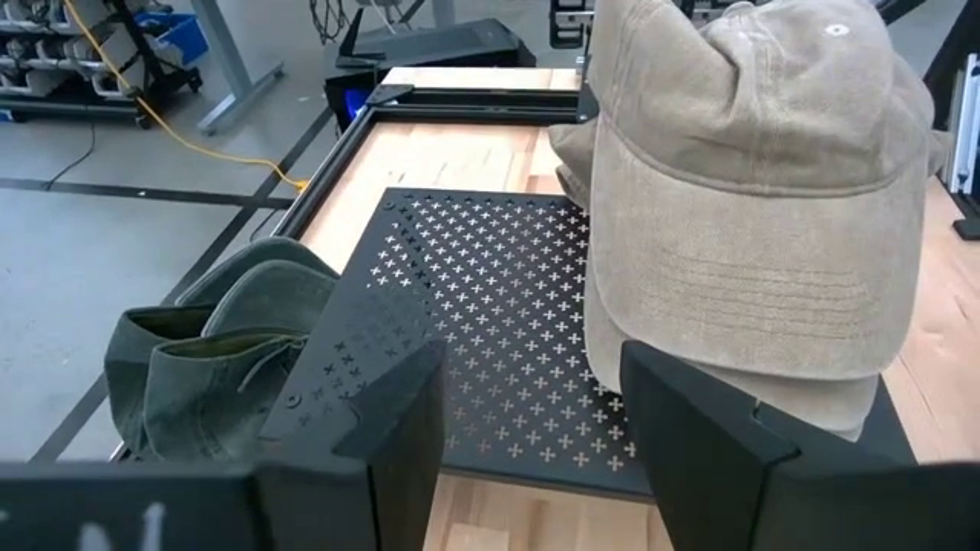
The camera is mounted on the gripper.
| lateral and vertical TCP move to the tan hat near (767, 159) | 0.10 m to the right and 0.03 m up. |
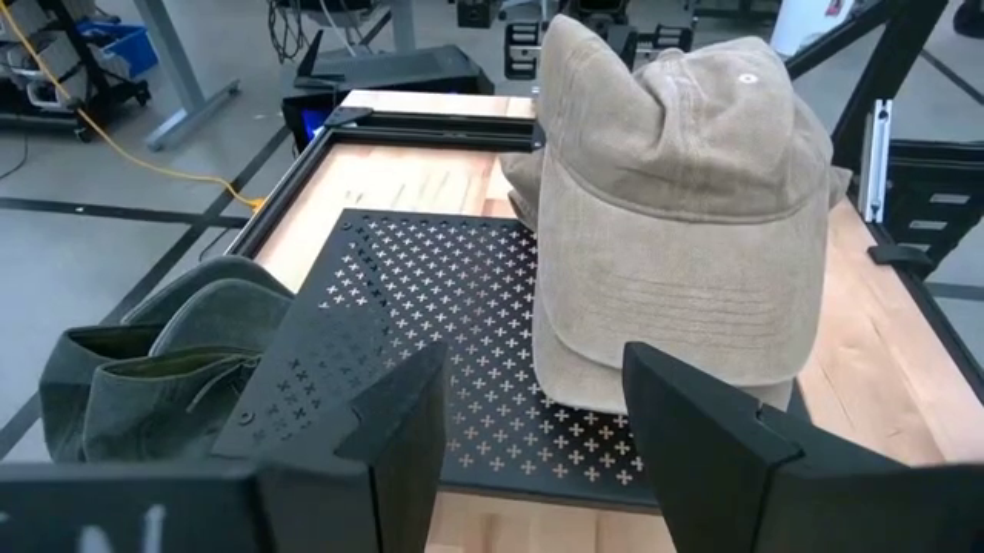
| lateral and vertical TCP move to the tan hat | 0.08 m to the right and 0.02 m up. |
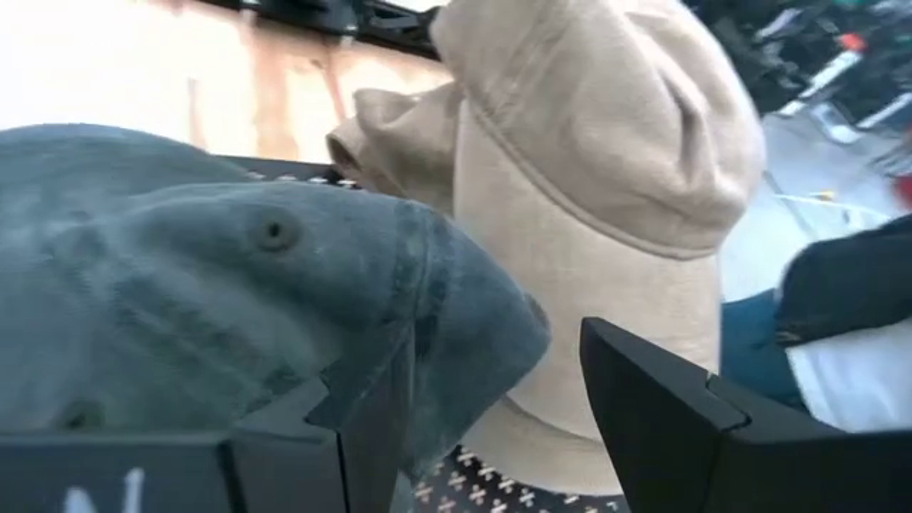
| lateral and vertical TCP move to the tan hat near (606, 150) | 0.04 m to the right and 0.04 m up. |
